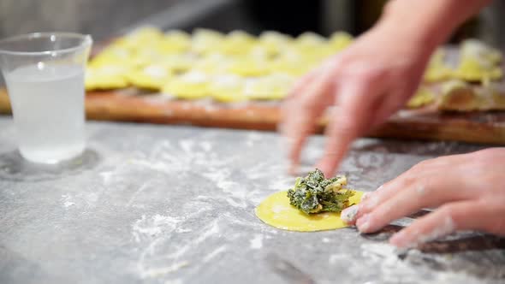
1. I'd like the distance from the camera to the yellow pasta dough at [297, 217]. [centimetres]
65.4 cm
